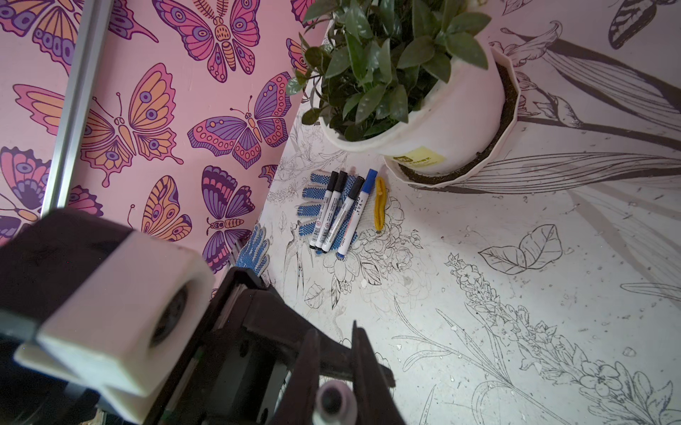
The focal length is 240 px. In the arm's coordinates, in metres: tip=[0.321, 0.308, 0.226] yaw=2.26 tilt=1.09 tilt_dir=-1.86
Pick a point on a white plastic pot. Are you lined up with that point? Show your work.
White plastic pot: at (450, 130)
Where the gripper would land if lowered straight down: (331, 343)
Gap right in the image ≈ 0.020 m
Gap up in the image ≈ 0.148 m
Image right, in the arm's axes = (cos(yaw), sin(yaw)) = (cos(2.26), sin(2.26)) = (-0.636, 0.772)
Image up, in the arm's axes = (-sin(yaw), cos(yaw)) = (-0.772, -0.636)
Move = gap right * image right + gap up * image up = 0.020 * (-0.636, 0.772) + 0.148 * (-0.772, -0.636) = (-0.127, -0.079) m
Target = tip + move = (0.321, 0.308) + (-0.127, -0.079) = (0.194, 0.229) m
Distance to move = sqrt((-0.127)^2 + (-0.079)^2) = 0.150 m
Lined up (within 0.02 m)? 0.150 >= 0.02, so no
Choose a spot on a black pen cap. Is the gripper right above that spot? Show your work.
Black pen cap: at (355, 189)
Where the gripper would land if lowered straight down: (331, 343)
Gap right in the image ≈ -0.148 m, after correcting for the viewing angle (in raw pixels, the point is right of the landing spot)
Gap up in the image ≈ 0.170 m
Image right, in the arm's axes = (cos(yaw), sin(yaw)) = (cos(2.26), sin(2.26)) = (-0.636, 0.772)
Image up, in the arm's axes = (-sin(yaw), cos(yaw)) = (-0.772, -0.636)
Move = gap right * image right + gap up * image up = -0.148 * (-0.636, 0.772) + 0.170 * (-0.772, -0.636) = (-0.037, -0.222) m
Target = tip + move = (0.321, 0.308) + (-0.037, -0.222) = (0.284, 0.086) m
Distance to move = sqrt((-0.037)^2 + (-0.222)^2) = 0.225 m
Lined up (within 0.02 m)? 0.225 >= 0.02, so no
